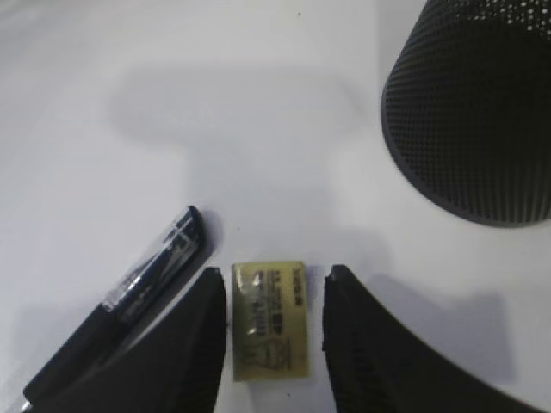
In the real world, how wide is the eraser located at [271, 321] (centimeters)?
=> 2.1 cm
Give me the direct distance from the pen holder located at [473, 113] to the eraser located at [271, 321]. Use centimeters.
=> 7.7 cm
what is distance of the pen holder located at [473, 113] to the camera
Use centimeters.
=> 10.5 cm
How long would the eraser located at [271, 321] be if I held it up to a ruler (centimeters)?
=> 3.2 cm
